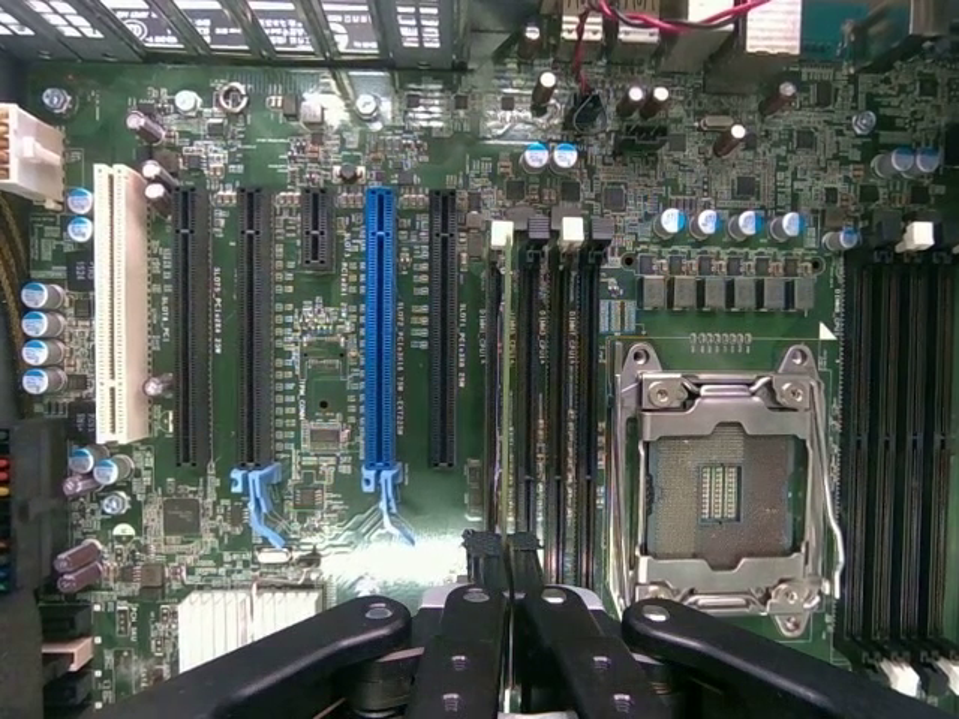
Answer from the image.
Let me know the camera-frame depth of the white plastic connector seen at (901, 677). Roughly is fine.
192 millimetres
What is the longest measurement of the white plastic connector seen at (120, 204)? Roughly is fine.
85 millimetres
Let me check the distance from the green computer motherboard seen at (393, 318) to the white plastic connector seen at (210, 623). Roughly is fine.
115 millimetres
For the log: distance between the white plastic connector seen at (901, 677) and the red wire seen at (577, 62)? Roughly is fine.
229 millimetres
